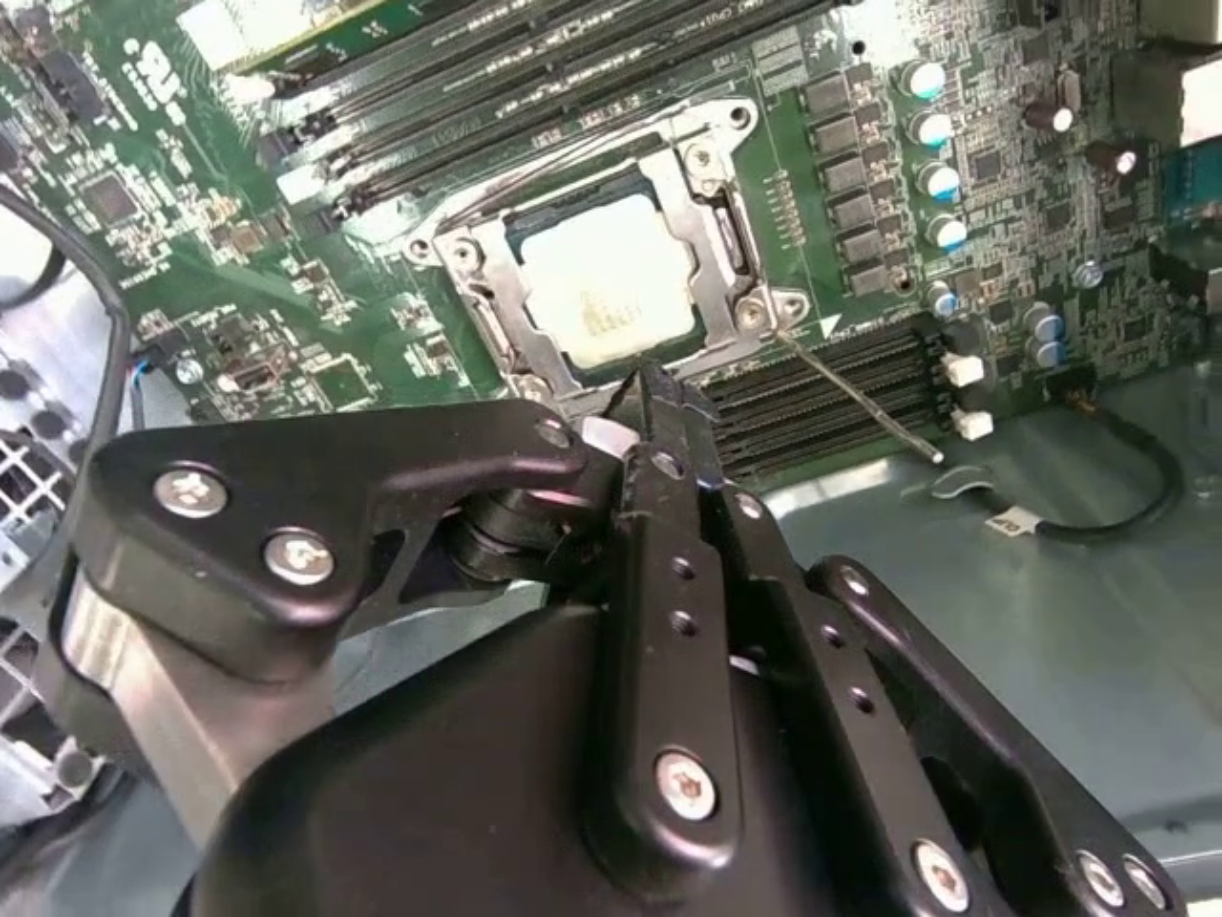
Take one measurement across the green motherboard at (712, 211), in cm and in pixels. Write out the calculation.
True span ≈ 30.9 cm
Edge pixels: (50, 211), (1161, 211)
Span in the image = 1161 − 50 = 1111 px
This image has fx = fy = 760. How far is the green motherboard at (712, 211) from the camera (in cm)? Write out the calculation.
Depth = focal length × true span / span in the image = 760 × 30.9 / 1111 = 21.1 cm
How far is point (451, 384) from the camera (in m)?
0.24
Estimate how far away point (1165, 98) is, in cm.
17.1
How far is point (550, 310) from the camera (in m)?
0.22
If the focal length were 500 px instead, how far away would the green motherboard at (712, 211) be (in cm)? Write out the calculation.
Depth = focal length × true span / span in the image = 500 × 30.9 / 1111 = 13.9 cm
